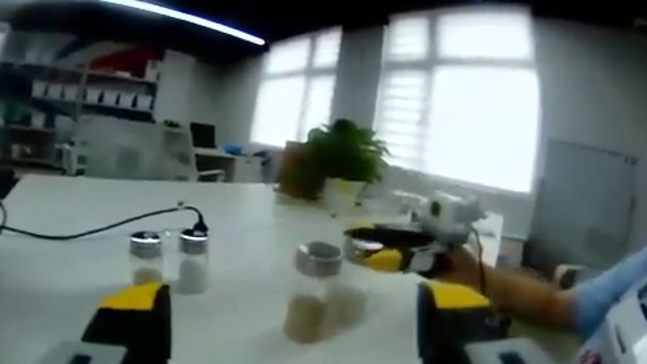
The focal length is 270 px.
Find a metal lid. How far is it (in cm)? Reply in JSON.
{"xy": [316, 258], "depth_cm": 28.6}
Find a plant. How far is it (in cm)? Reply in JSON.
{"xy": [347, 151], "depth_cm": 107.5}
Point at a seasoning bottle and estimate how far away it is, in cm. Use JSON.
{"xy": [147, 245], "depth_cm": 30.5}
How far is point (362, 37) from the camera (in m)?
3.007
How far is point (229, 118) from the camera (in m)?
5.083
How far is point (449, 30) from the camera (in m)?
2.198
